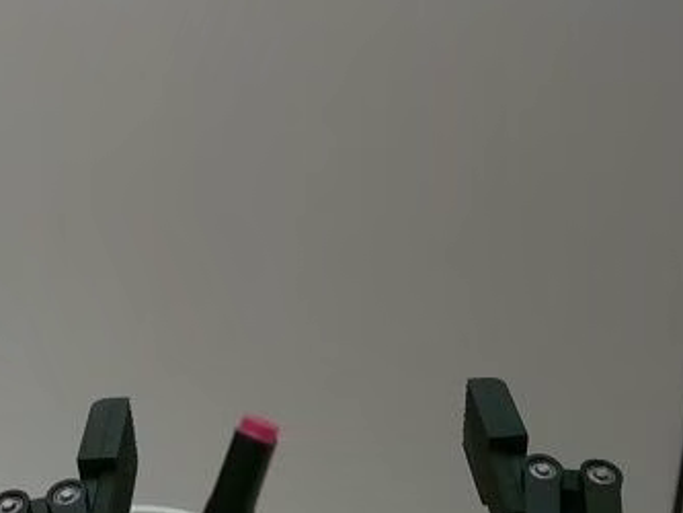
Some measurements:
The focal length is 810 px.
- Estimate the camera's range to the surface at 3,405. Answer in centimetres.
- 44.3 cm, roughly.
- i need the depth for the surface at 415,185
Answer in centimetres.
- Maybe 35.7 cm.
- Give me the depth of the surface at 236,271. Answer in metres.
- 0.389 m from the camera.
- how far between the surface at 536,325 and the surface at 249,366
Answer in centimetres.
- Looks like 13.7 cm.
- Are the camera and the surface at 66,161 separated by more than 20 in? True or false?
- False.
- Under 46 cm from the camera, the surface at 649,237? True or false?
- True.
